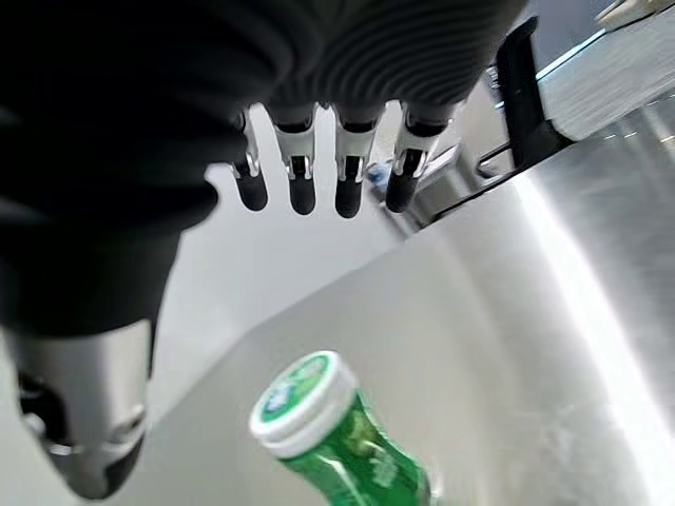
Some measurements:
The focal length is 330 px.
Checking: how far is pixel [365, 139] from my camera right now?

I'd estimate 15.6 centimetres.

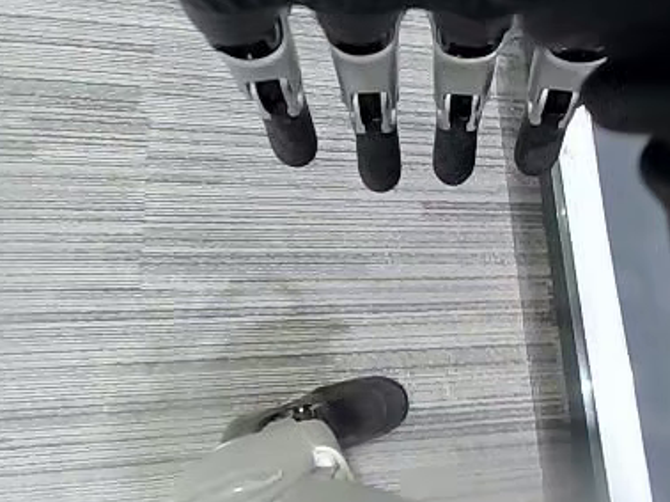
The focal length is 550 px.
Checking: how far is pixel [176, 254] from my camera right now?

I'd estimate 55.2 centimetres.

